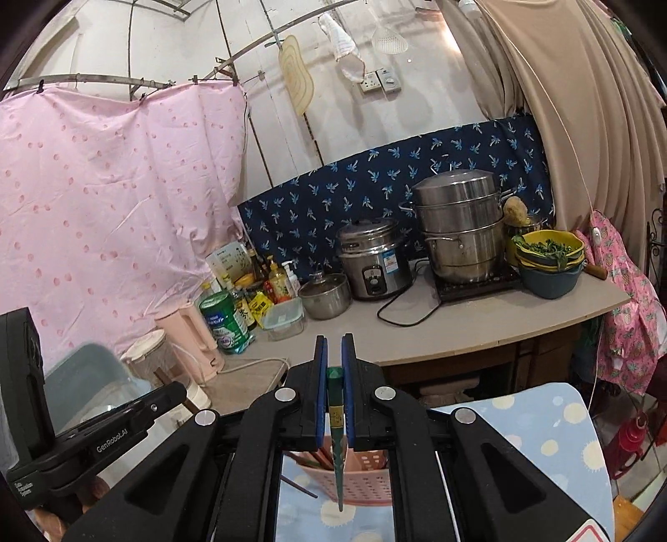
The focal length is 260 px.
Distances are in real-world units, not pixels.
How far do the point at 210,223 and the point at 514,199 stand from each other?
120.4 cm

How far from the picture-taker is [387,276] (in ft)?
2.82

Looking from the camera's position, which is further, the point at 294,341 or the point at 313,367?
the point at 294,341

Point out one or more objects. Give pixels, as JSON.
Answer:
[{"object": "blue dotted cloth", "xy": [534, 434]}]

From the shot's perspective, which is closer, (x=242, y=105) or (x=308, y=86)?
(x=308, y=86)

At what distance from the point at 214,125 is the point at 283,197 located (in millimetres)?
502

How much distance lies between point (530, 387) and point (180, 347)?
45.35 inches

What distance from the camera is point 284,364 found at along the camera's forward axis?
679 mm

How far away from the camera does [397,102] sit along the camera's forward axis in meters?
0.93

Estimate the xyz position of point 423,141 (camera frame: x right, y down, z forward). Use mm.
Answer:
(350, -553, 880)

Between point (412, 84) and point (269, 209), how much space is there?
0.90 m

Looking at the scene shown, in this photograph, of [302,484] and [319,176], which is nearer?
[302,484]

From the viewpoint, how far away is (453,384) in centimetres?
97.2

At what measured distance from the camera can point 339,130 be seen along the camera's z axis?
1.04 meters

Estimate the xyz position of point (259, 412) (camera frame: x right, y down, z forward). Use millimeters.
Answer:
(-23, 40, 68)

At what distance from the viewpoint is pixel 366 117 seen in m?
1.00

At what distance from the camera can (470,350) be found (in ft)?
1.77

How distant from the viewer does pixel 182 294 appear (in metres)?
0.84
